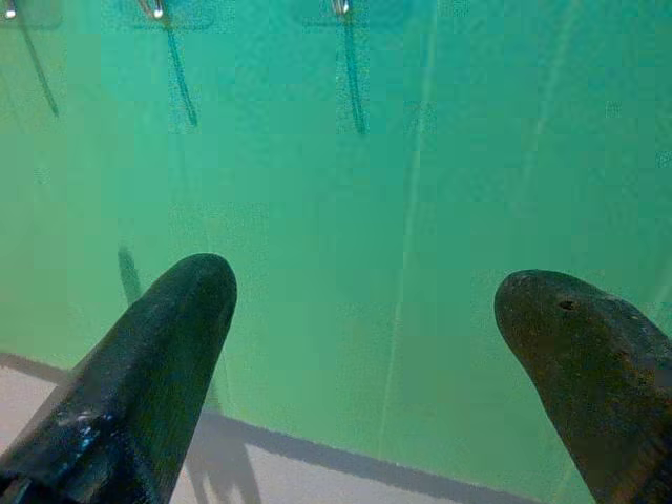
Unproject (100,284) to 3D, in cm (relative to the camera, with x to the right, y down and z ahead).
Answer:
(-17.3, 2.8, 31.0)

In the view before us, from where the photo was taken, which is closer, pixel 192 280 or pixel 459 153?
pixel 192 280

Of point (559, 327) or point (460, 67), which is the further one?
point (460, 67)

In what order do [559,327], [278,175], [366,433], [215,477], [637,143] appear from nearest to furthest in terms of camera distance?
[559,327] < [637,143] < [278,175] < [366,433] < [215,477]

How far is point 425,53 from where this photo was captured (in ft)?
0.580

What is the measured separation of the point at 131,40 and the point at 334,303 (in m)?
0.176

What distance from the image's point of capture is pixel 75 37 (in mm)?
219

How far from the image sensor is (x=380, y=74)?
0.186 m

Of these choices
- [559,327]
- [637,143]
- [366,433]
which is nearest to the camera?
[559,327]

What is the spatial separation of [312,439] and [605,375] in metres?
0.296

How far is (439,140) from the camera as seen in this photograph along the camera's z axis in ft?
0.631

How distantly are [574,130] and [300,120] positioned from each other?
12.1cm

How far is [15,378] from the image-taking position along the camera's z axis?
450 mm

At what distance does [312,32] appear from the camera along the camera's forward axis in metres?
0.185

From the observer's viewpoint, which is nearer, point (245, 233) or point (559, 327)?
point (559, 327)

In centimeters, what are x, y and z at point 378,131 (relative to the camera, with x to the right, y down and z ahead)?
(1.9, -5.3, 19.8)

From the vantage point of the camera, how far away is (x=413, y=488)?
1.098ft

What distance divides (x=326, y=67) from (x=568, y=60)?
99mm

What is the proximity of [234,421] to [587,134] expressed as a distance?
13.27 inches

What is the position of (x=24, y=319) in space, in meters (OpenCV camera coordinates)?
(-0.270, 0.064, 0.365)

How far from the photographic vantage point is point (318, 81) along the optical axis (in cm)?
19.5

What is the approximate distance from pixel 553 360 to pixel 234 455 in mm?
389

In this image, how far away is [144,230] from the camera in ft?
0.888
